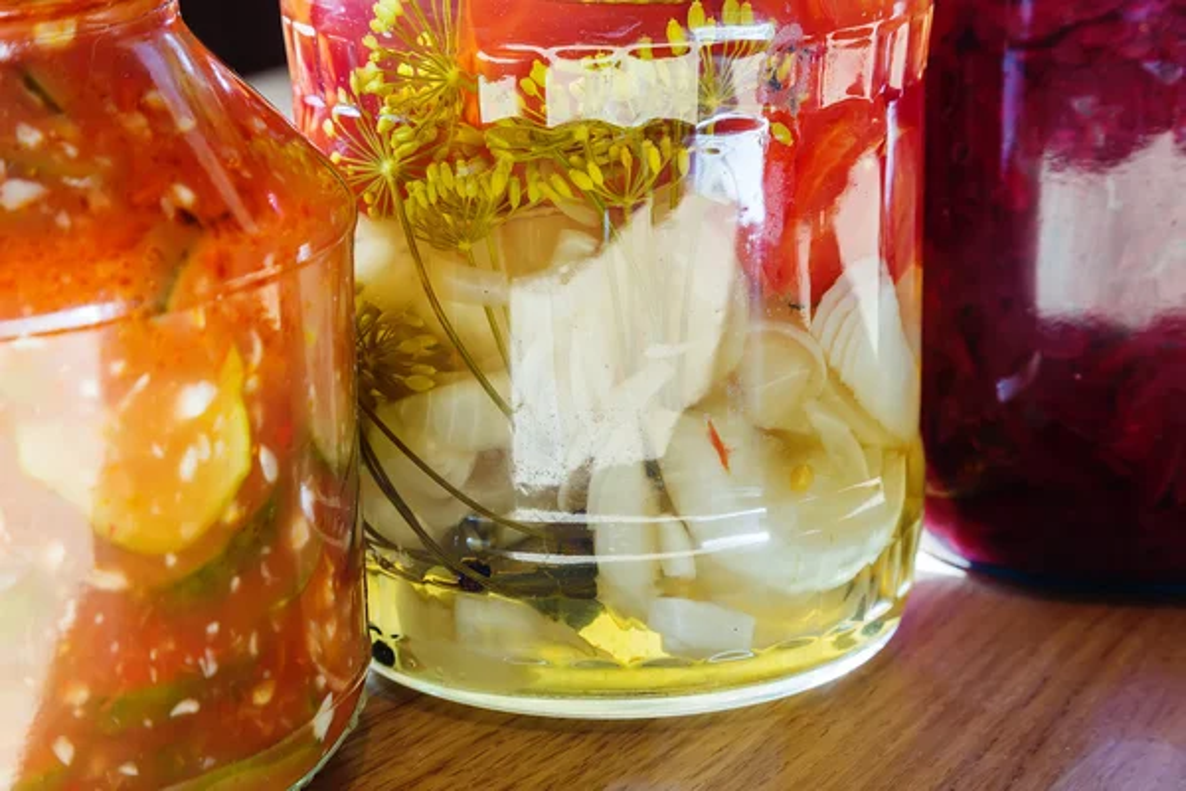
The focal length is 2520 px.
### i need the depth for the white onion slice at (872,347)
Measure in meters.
Somewhere near 0.407 meters.

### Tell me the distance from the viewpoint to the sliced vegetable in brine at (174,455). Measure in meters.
Close to 0.342 meters.

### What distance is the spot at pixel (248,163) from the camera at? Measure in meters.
About 0.351 meters from the camera.

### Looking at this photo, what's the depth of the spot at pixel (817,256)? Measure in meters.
Approximately 0.395 meters.

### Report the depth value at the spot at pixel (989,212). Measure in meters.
0.435 meters, roughly.

